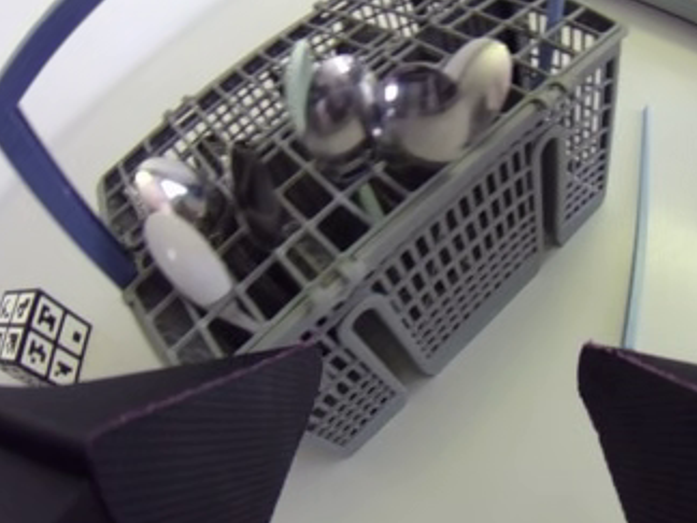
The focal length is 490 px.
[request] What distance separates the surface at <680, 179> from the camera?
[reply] 24.0 centimeters
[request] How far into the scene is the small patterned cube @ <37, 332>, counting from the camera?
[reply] 29.9 centimeters
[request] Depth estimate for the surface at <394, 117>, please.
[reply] 13.9 centimeters
